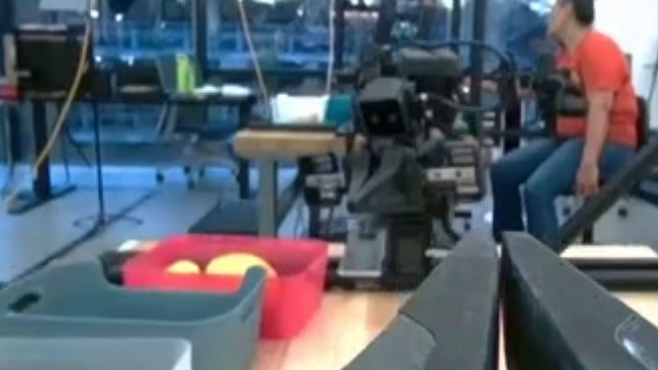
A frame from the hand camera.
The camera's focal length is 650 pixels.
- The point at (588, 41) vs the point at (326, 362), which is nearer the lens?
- The point at (326, 362)
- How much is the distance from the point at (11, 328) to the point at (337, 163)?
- About 299 mm
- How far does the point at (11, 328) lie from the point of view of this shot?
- About 541 mm
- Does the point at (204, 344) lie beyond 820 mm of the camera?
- No
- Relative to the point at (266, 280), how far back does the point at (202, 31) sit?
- About 3939 mm
